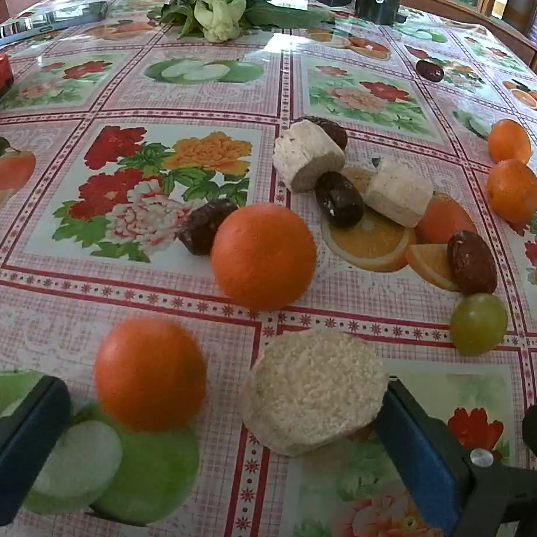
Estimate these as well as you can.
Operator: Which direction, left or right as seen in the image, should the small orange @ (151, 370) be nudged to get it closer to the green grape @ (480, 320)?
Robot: right
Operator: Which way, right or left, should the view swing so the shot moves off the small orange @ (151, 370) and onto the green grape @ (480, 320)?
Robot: right
